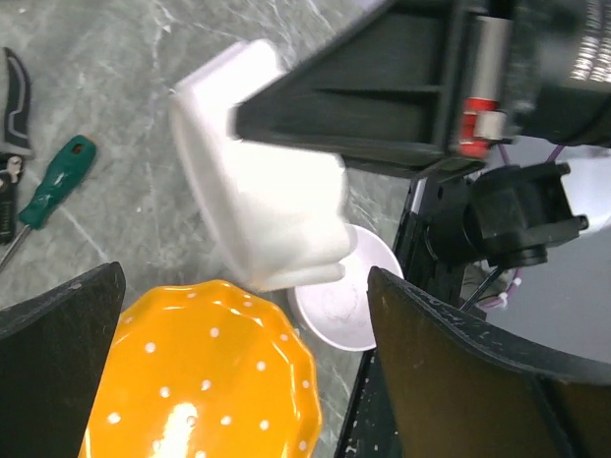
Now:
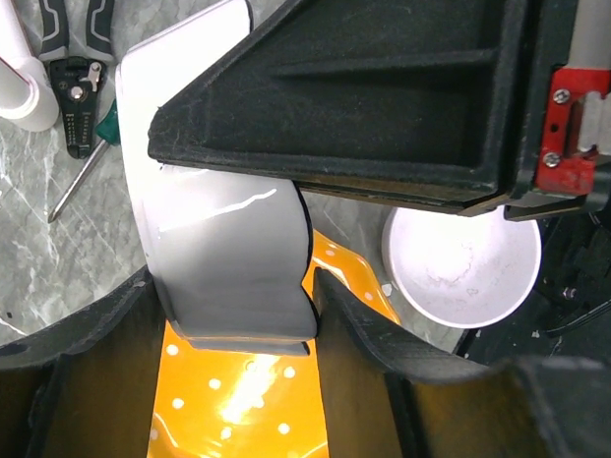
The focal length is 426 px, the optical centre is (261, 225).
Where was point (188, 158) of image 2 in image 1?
moved
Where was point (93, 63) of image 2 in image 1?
[13, 157]
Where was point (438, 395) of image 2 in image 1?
on the gripper
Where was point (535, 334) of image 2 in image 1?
hidden
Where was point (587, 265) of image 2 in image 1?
[437, 292]
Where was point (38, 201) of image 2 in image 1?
out of view
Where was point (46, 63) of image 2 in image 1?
out of view
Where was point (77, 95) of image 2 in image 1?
out of view
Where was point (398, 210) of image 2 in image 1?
[297, 262]
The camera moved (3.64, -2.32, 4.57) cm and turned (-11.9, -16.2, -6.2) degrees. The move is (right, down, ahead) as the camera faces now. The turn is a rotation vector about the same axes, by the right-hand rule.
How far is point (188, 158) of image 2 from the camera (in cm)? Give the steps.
Match in image 1: it moved, so can't triangulate
Depth ≈ 10.5 cm
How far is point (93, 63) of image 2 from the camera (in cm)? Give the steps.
Match in image 1: (13, 157)
Lens distortion: small
Corrected for the turn = (13, 157) rotated by (11.9, 16.2, 6.2) degrees = (158, 55)
Disparity in x = 158 − 93 = 65 px
Pixels from centre = 158 − 261 = -103 px
Depth = (focal length × move right − pixels from centre × move ahead) ÷ disparity = (426 × 3.64 − (-103) × 4.57) ÷ 65 = (1550.64 − (-470.71)) ÷ 65 = 2021.35 ÷ 65 = 31.1 cm
